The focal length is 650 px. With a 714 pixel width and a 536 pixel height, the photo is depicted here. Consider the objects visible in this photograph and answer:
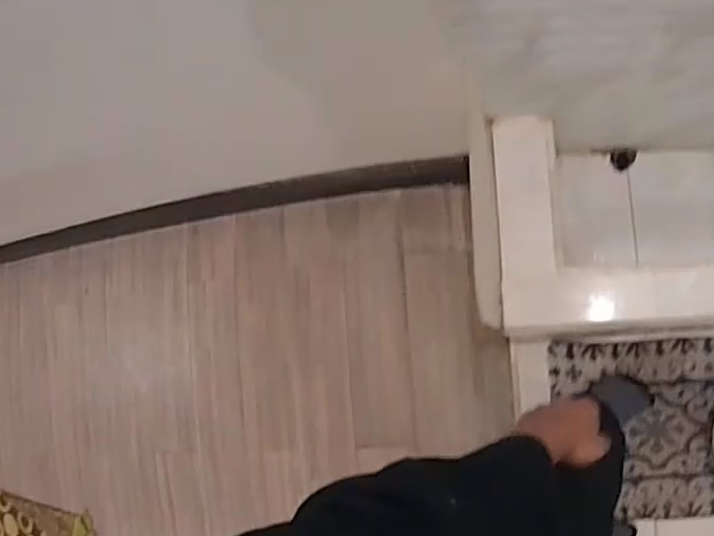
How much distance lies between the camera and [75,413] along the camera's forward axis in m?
1.704

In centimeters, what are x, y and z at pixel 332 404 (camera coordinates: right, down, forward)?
(-6.2, 31.6, 150.6)

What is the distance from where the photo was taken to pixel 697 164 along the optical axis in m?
1.259

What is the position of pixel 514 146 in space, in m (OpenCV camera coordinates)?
(0.280, -0.227, 1.158)

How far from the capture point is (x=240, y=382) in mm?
1578

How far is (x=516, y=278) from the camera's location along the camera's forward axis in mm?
1154

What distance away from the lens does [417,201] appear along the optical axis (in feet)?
5.106

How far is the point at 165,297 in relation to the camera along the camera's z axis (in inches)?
65.83

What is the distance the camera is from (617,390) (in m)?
1.219

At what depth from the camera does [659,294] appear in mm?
1102

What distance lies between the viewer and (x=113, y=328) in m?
1.693

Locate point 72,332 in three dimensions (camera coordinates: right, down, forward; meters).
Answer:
(-0.829, 0.154, 1.742)
